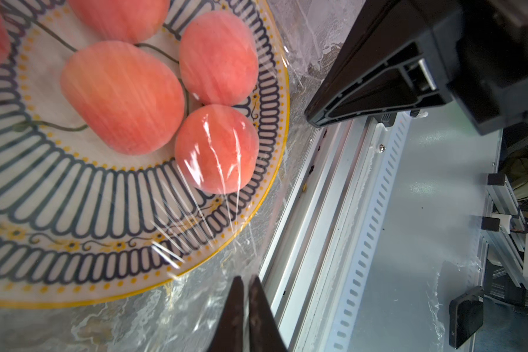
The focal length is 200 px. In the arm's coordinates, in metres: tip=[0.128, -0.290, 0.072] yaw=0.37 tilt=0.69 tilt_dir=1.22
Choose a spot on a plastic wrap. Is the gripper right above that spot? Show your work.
Plastic wrap: pixel (164, 316)
Spot straight below the gripper: (207, 245)
Gap right in the image ≈ -0.030 m
Gap up in the image ≈ -0.041 m
Image right, in the arm's axes = (cos(yaw), sin(yaw)) = (cos(0.37), sin(0.37)) = (0.932, 0.362)
Image up, in the arm's axes = (-sin(yaw), cos(yaw)) = (-0.362, 0.932)
Move = gap right × image right + gap up × image up = -0.030 × (0.932, 0.362) + (-0.041) × (-0.362, 0.932) = (-0.013, -0.049) m
Goal = tip + move = (0.128, -0.290) + (-0.013, -0.049) = (0.115, -0.339) m
Distance to move = √((-0.013)² + (-0.049)²) = 0.051 m
Lined up (within 0.02 m)? 0.051 ≥ 0.02, so no
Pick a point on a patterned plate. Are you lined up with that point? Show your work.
Patterned plate: pixel (89, 223)
Spot straight below the gripper: (207, 245)
Gap right in the image ≈ -0.068 m
Gap up in the image ≈ 0.025 m
Image right, in the arm's axes = (cos(yaw), sin(yaw)) = (cos(0.37), sin(0.37)) = (0.932, 0.362)
Image up, in the arm's axes = (-sin(yaw), cos(yaw)) = (-0.362, 0.932)
Move = gap right × image right + gap up × image up = -0.068 × (0.932, 0.362) + 0.025 × (-0.362, 0.932) = (-0.072, -0.001) m
Goal = tip + move = (0.128, -0.290) + (-0.072, -0.001) = (0.056, -0.291) m
Distance to move = √((-0.072)² + (-0.001)²) = 0.072 m
Lined up (within 0.02 m)? 0.072 ≥ 0.02, so no
